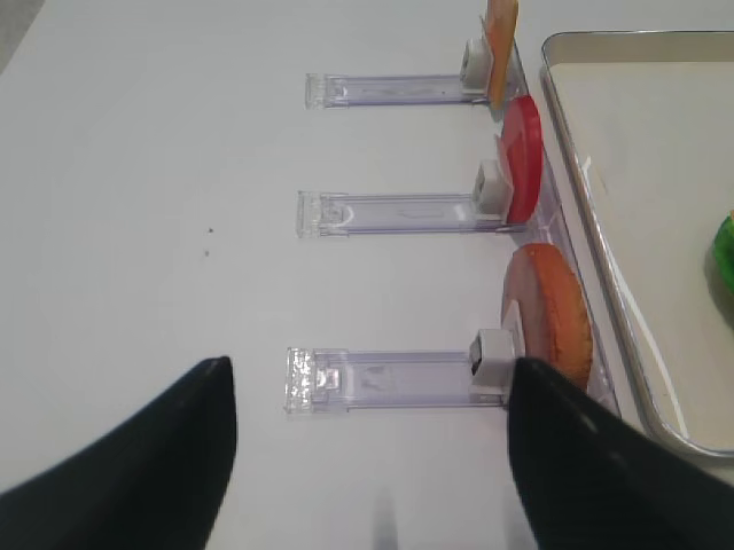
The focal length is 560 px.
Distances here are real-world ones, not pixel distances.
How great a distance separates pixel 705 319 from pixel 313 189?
10.75 inches

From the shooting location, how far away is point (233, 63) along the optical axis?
1.667 ft

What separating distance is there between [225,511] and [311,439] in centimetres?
5.6

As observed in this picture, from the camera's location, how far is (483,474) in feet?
0.983

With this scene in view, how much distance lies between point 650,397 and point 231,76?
40.7 centimetres

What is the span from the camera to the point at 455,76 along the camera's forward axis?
0.489 meters

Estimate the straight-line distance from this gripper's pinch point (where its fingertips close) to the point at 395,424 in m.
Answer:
0.207

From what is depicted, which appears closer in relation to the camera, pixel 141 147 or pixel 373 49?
pixel 141 147

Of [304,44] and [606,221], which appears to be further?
[304,44]

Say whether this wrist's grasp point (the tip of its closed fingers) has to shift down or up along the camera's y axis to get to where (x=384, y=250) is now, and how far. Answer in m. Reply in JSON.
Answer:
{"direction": "up", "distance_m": 0.028}

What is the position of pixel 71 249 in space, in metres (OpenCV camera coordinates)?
(-0.205, 0.000, 0.391)

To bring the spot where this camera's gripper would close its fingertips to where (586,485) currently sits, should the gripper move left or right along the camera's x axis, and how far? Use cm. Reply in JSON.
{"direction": "right", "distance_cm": 3.2}

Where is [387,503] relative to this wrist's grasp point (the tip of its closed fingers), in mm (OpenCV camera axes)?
(9, 103, 171)

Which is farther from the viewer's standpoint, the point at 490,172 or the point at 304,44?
the point at 304,44

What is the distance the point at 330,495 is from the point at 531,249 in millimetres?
164

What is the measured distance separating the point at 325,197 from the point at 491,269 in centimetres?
13.1

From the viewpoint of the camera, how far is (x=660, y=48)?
49.5 centimetres

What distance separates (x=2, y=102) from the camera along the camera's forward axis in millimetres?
485

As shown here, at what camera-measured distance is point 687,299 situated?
0.358 m

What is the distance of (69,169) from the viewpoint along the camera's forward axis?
0.435 m

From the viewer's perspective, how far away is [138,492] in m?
0.071

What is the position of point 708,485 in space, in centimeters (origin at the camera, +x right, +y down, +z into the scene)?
(4.4, 3.1, 7.4)

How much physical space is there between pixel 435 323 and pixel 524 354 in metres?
0.085

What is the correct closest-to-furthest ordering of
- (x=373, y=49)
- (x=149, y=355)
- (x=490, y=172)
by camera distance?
(x=149, y=355), (x=490, y=172), (x=373, y=49)

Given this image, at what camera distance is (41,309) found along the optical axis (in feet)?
1.193

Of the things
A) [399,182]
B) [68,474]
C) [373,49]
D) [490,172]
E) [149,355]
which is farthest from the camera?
[373,49]

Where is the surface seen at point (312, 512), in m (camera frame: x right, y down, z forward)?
(-0.029, 0.135, 0.290)
